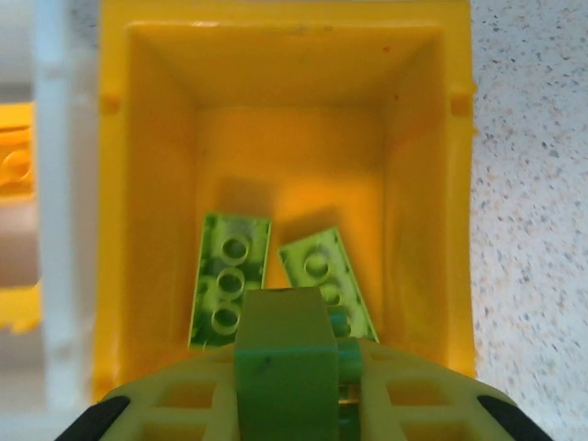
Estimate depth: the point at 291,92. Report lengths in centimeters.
I'd say 16.6 cm.
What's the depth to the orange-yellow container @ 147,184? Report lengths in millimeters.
Roughly 132 mm.
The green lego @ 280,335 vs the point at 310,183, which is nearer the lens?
The green lego @ 280,335 is in front.
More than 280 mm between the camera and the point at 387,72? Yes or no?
No
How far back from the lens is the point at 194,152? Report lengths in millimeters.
Roughly 184 mm from the viewpoint.
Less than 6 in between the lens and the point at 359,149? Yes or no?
No
